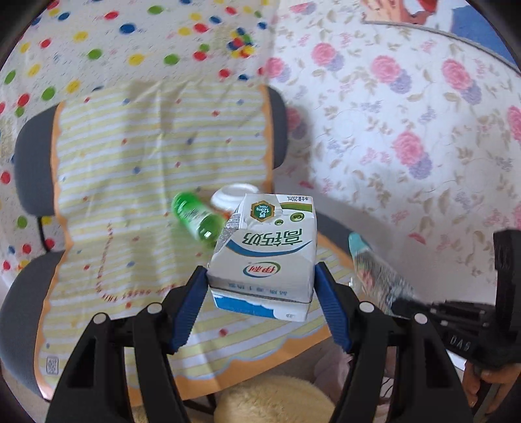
(1) After exchanging the two side halves of this picture, would the right half contain the part of the yellow striped cloth near (129, 146)?
Solution: Yes
(2) Right or left: which direction should I push the yellow striped cloth near (129, 146) to widen its gap from the photo's centre line?
Solution: Left
